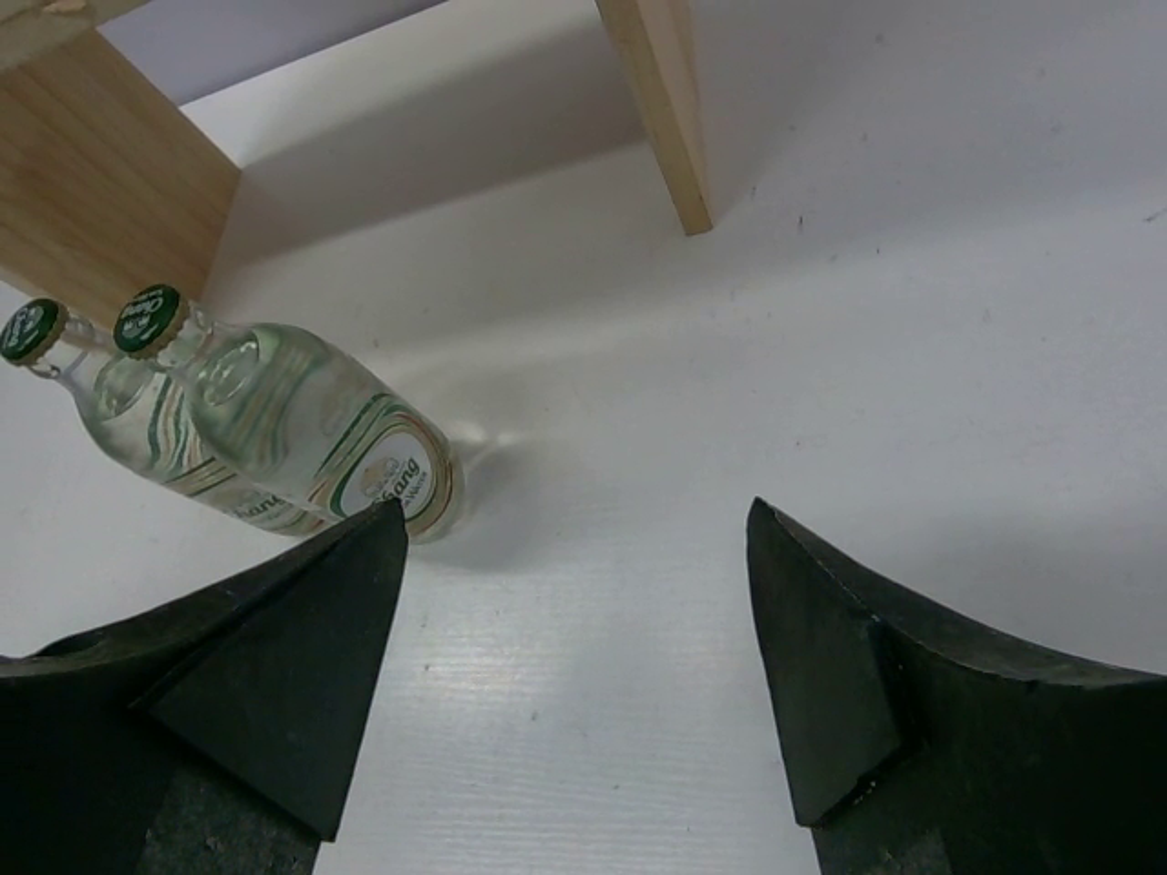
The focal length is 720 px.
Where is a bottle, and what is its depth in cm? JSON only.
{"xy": [132, 409], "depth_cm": 28.4}
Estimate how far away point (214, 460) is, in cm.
29.9
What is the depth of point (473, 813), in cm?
29.3
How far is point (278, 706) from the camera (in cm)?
9.3
